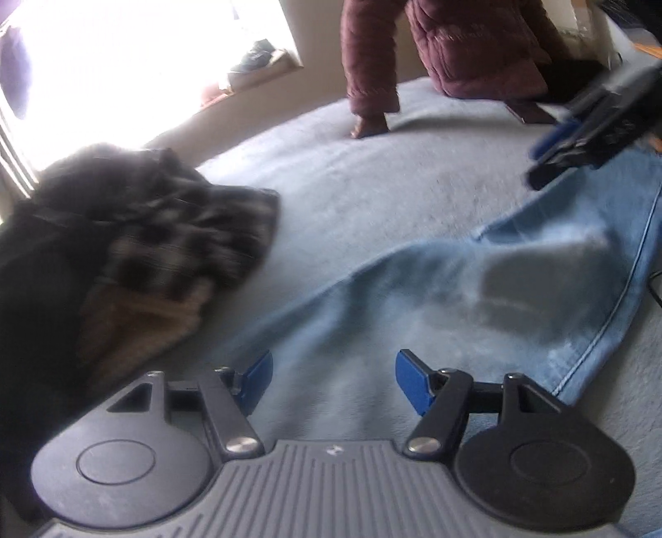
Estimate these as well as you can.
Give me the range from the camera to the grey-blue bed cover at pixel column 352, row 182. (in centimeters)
Around 38.4 centimeters

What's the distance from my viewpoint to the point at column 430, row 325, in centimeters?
Around 19.1 centimeters

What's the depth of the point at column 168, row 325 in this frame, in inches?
Around 10.4 inches

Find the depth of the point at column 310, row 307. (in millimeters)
Around 226 millimeters

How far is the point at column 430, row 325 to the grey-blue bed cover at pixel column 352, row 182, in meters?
Around 0.250 meters

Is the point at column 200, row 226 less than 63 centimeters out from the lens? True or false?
True

